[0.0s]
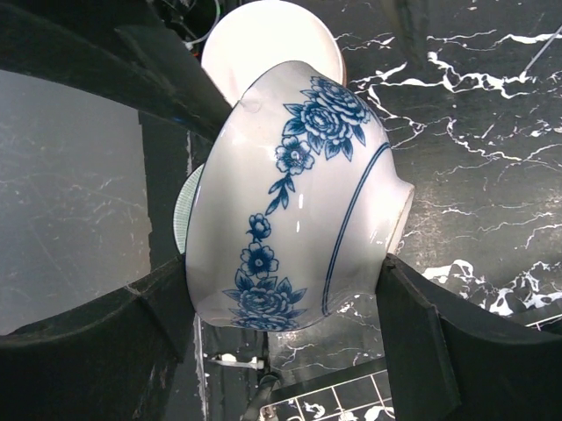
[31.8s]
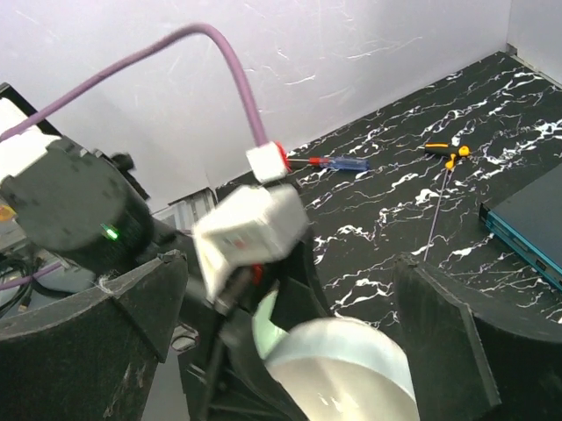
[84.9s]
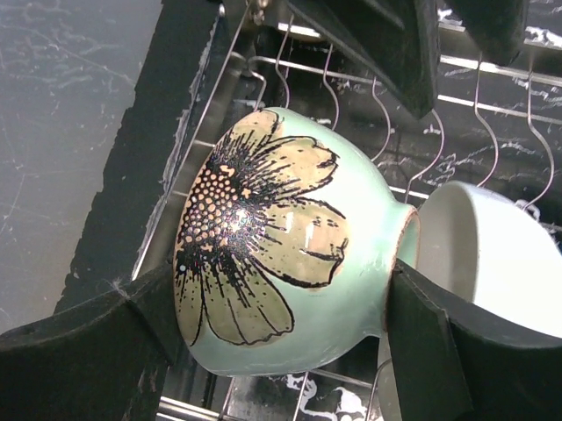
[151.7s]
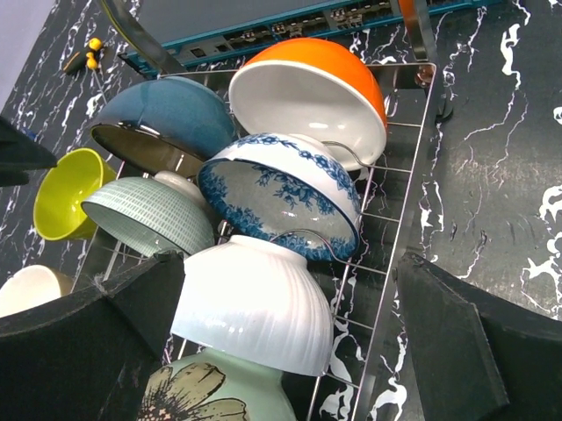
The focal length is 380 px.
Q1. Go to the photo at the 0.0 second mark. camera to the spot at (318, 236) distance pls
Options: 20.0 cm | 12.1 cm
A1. 12.1 cm

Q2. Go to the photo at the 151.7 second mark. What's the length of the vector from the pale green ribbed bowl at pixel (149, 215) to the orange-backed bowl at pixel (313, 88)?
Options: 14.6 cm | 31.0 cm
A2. 14.6 cm

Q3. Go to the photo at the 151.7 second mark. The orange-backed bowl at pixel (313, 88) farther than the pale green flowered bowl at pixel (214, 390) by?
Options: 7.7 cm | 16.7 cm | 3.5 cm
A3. 3.5 cm

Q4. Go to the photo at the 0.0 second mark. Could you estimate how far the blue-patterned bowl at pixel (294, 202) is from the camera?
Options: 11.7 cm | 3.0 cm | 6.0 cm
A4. 11.7 cm

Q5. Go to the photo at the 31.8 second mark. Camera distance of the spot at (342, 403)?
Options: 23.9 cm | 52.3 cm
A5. 23.9 cm

